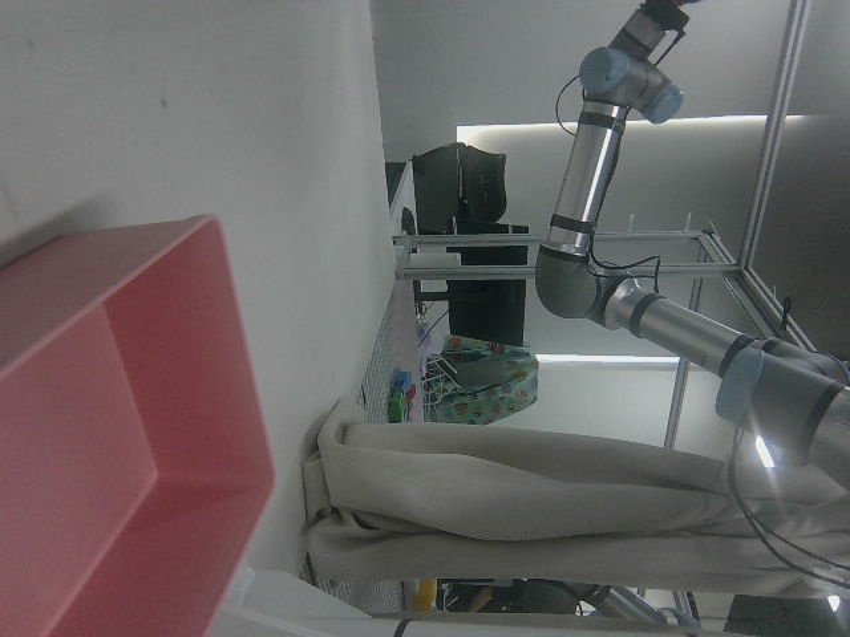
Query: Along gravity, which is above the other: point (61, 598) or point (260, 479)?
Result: Point (260, 479)
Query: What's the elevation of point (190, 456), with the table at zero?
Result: 3.4 cm
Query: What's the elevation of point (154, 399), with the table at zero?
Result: 1.7 cm
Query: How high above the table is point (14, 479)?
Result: 0.0 cm
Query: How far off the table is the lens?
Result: 29.1 cm
